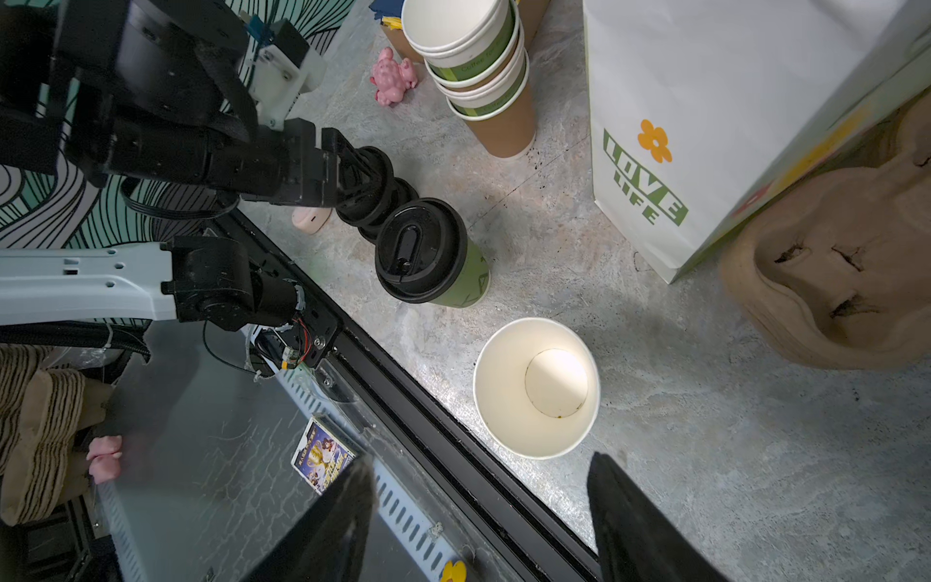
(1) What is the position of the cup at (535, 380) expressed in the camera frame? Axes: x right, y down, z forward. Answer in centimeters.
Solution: (5.6, 8.9, 32.9)
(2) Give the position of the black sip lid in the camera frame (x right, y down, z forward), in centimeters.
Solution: (-4.6, -3.1, 26.8)
